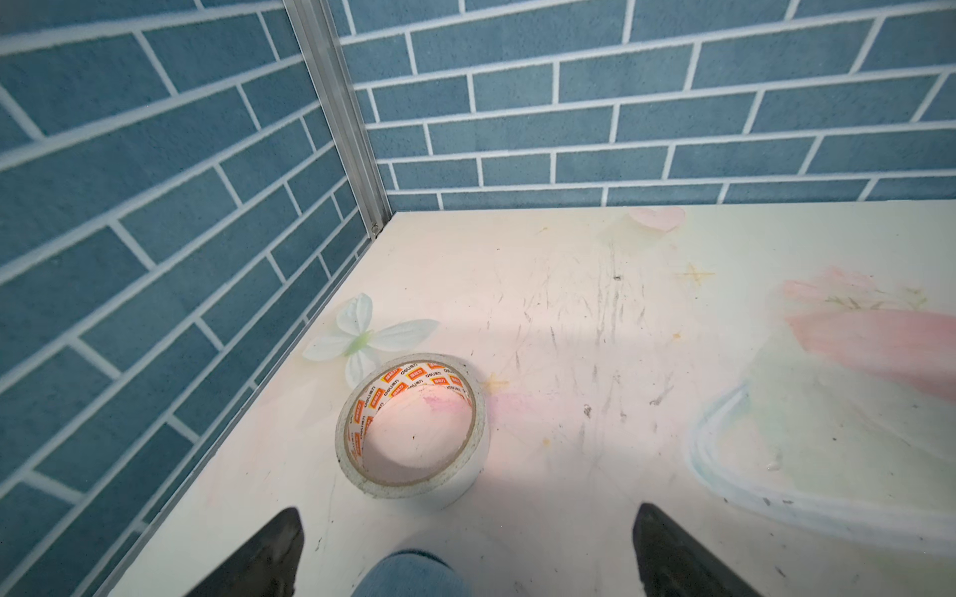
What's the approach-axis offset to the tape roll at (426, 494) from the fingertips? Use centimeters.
5.7 cm
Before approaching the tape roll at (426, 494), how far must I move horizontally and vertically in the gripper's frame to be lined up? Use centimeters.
Left: 1.8 cm, down: 6.1 cm
